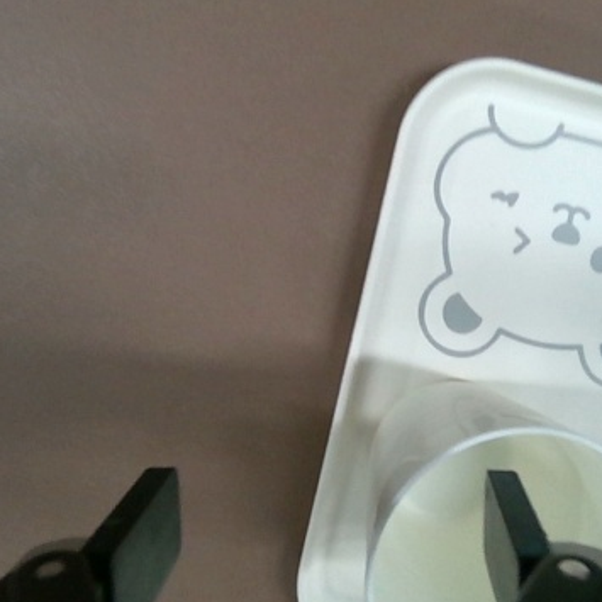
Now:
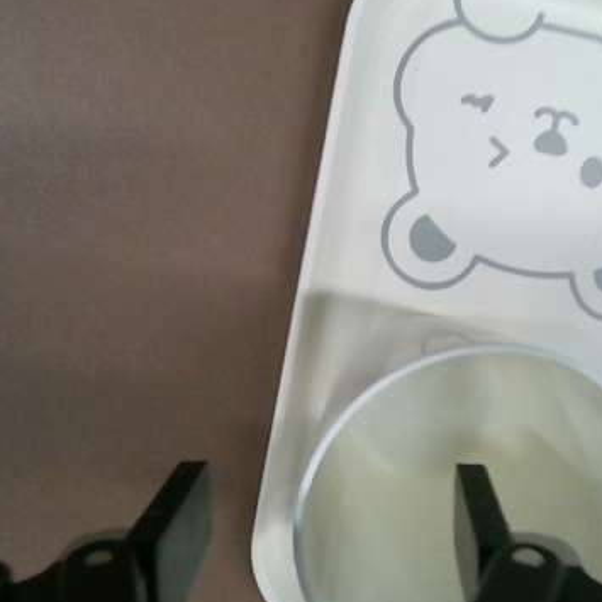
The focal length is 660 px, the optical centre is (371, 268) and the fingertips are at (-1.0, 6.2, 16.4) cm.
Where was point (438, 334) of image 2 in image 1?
[466, 399]
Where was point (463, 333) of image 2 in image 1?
[487, 396]
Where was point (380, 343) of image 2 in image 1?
[416, 404]
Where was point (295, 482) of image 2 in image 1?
[336, 523]
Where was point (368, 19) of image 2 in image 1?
[418, 126]
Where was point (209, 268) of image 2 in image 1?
[269, 334]
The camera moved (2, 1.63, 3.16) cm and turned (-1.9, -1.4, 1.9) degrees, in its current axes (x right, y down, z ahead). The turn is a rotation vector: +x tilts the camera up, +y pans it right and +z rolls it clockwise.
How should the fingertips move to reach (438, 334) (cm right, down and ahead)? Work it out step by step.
Match in image 1: (466, 399)
Lens distortion: small
Corrected for the turn = (466, 399) rotated by (1.9, 1.4, -1.9) degrees = (486, 373)
Shift in x = 486 - 438 = 48 px
Pixels from centre = 486 - 371 = 115 px
Depth = (focal length * move right - pixels from centre * move ahead) / shift = (660 * 2 - 115 * 3.16) / 48 = (1320 - 363.4) / 48 = 956.6 / 48 = 19.9 cm
Right of the camera = (x - centre x) * depth / focal length = (438 - 371) * 19.9 / 660 = 2.0 cm
Down from the camera = (y - centre y) * depth / focal length = (334 - 268) * 19.9 / 660 = 2.0 cm
From the fingertips = (right, down, depth) - fingertips = (2.0, 2.0, 19.9) - (-1.0, 6.2, 16.4) = (3.0, -4.2, 3.5) cm
Between the fingers? no
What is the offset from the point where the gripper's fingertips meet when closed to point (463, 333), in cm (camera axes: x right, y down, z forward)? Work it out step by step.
Match in image 1: (487, 396)
Lens distortion: small
Corrected for the turn = (487, 396) rotated by (1.9, 1.4, -1.9) degrees = (507, 370)
Shift in x = 507 - 463 = 44 px
Pixels from centre = 507 - 371 = 136 px
Depth = (focal length * move right - pixels from centre * move ahead) / shift = (660 * 2 - 136 * 3.16) / 44 = (1320 - 429.76) / 44 = 890.24 / 44 = 20.2 cm
Right of the camera = (x - centre x) * depth / focal length = (463 - 371) * 20.2 / 660 = 2.8 cm
Down from the camera = (y - centre y) * depth / focal length = (333 - 268) * 20.2 / 660 = 2.0 cm
From the fingertips = (right, down, depth) - fingertips = (2.8, 2.0, 20.2) - (-1.0, 6.2, 16.4) = (3.8, -4.2, 3.8) cm
Between the fingers? no
